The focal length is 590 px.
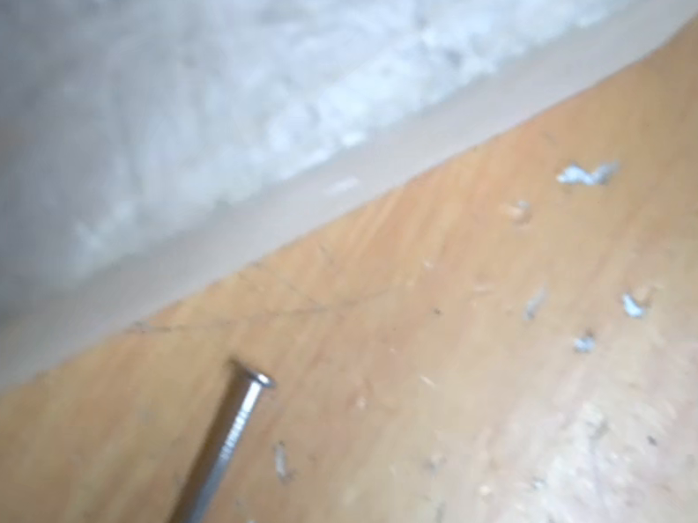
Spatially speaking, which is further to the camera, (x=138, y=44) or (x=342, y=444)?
(x=342, y=444)

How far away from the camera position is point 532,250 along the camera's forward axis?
10.8cm

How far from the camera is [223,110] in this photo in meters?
0.06

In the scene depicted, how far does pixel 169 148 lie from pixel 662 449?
0.10 meters

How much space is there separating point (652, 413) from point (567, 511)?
2.3 cm

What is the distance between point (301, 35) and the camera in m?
0.07

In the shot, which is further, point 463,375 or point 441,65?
point 463,375

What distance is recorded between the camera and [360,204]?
4.06 inches

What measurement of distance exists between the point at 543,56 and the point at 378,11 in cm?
2.3

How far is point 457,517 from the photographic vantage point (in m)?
0.10

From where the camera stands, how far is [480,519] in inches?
3.93

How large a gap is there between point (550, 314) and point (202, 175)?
70mm

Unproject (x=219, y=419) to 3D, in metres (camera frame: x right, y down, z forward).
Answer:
(-0.021, 0.025, 0.094)

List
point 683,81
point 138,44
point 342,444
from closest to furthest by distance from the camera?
point 138,44, point 342,444, point 683,81

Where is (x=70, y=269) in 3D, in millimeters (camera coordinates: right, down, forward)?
(-28, 1, 59)

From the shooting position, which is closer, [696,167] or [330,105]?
[330,105]

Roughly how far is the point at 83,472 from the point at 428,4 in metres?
0.08

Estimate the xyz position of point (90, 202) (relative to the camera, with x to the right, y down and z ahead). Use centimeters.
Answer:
(-2.7, -0.5, 6.0)

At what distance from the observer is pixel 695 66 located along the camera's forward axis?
11.9 centimetres

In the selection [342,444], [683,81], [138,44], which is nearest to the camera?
[138,44]

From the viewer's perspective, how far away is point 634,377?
4.29 inches

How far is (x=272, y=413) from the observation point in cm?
9.6

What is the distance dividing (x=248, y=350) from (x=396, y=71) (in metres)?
0.05
